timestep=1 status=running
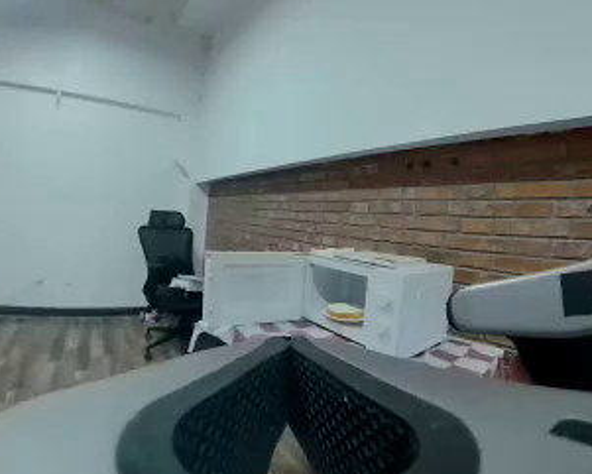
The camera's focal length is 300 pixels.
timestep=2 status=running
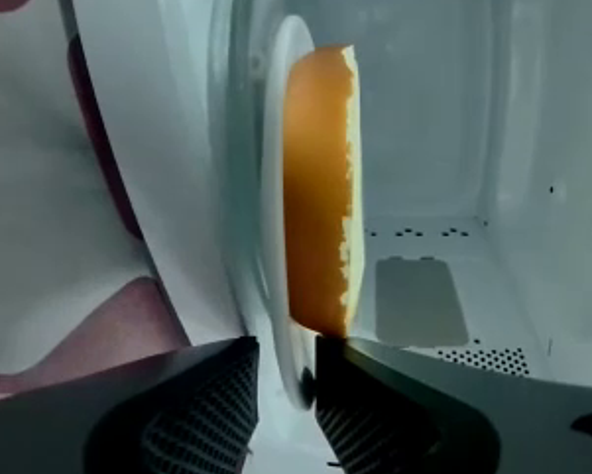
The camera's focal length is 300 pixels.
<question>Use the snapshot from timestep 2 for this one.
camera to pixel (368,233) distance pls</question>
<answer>33 centimetres</answer>
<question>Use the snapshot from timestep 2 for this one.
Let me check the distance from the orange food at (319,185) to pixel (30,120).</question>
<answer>8 centimetres</answer>
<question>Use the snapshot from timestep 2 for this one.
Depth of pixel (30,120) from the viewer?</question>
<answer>6 centimetres</answer>
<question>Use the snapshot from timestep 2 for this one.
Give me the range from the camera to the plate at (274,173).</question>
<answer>9 centimetres</answer>
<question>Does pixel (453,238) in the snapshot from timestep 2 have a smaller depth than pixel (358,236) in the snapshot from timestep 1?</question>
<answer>Yes</answer>
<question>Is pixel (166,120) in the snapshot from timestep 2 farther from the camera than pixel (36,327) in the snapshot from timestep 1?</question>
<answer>No</answer>
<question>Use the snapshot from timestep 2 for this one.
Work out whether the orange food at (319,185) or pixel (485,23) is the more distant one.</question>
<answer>Pixel (485,23)</answer>
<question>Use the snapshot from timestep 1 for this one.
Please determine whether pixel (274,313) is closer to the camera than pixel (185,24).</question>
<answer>Yes</answer>
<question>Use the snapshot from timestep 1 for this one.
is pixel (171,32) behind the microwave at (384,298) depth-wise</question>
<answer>Yes</answer>
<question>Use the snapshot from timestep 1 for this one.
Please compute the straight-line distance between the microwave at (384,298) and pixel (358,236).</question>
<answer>62 centimetres</answer>
